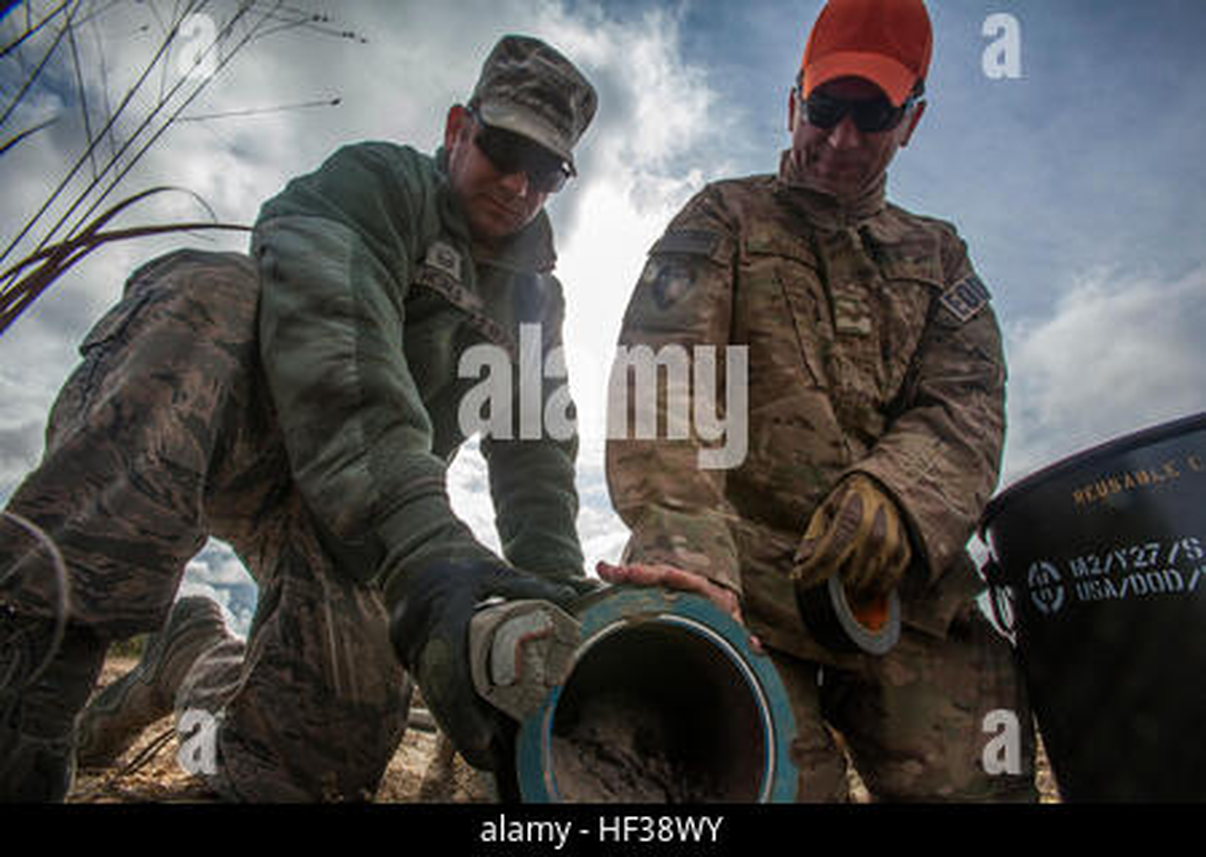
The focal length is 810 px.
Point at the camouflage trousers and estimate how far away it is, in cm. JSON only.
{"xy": [915, 721], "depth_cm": 93.6}
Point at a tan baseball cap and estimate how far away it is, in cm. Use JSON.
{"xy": [534, 95], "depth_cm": 116.4}
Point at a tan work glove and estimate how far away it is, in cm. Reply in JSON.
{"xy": [856, 542], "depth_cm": 82.1}
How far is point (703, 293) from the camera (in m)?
1.04
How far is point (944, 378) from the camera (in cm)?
106.0
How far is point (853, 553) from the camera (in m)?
0.83
